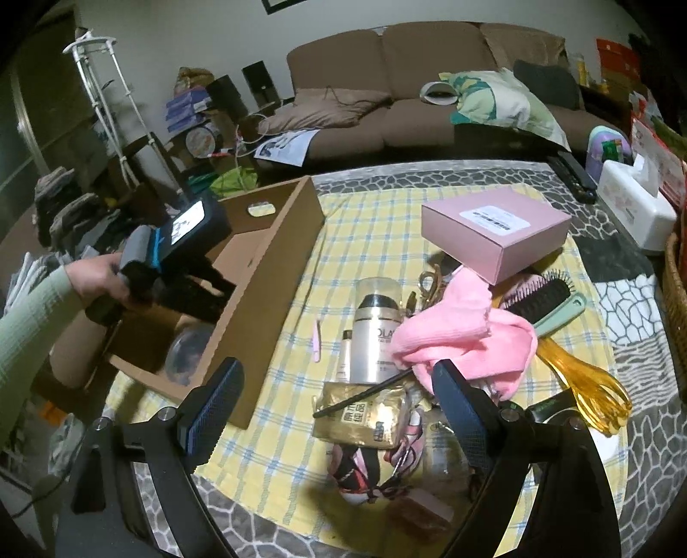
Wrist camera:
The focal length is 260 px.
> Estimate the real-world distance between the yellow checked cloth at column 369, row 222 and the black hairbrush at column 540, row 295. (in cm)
28.5
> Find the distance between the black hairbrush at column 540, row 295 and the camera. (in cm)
22.1
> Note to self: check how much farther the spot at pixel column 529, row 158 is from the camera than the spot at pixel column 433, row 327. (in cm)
56.2
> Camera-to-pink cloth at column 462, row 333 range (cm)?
15.7
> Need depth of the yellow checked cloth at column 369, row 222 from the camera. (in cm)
42.3
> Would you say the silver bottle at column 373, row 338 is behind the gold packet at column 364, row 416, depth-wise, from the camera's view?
Yes.
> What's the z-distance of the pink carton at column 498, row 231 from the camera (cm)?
20.1
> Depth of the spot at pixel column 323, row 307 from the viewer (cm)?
32.6
